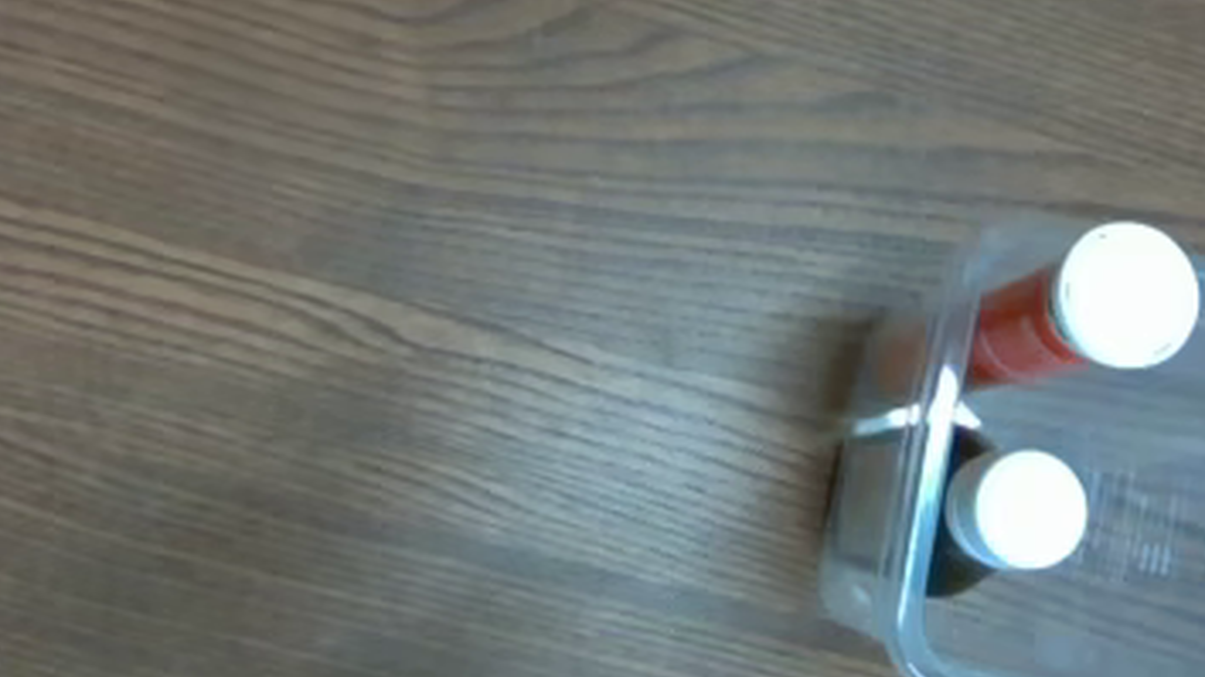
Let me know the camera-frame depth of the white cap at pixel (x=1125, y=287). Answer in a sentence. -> The z-distance from the camera to the white cap at pixel (x=1125, y=287) is 25.7 centimeters.
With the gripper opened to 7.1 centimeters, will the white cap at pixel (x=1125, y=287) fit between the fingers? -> Yes
